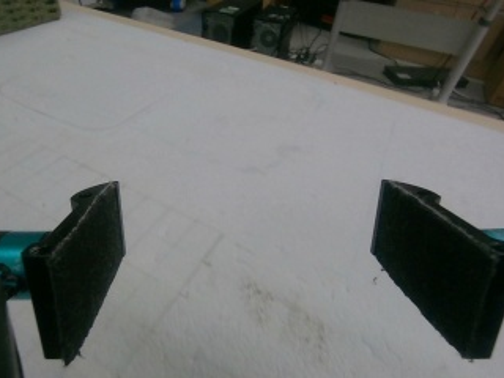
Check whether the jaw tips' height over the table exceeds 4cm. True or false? true
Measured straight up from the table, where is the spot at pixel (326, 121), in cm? 0.0cm
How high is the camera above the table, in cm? 16.1cm
